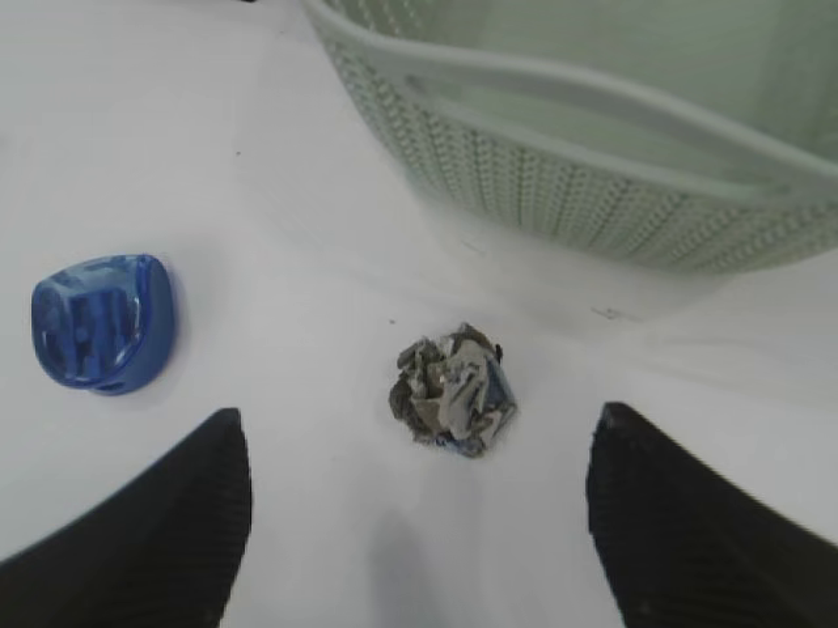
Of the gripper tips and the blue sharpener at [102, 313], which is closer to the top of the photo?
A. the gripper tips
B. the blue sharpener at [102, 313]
B

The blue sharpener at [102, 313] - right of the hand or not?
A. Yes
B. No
B

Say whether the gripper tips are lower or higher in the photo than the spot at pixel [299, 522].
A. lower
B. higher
B

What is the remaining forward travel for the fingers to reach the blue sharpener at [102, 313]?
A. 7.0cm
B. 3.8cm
A

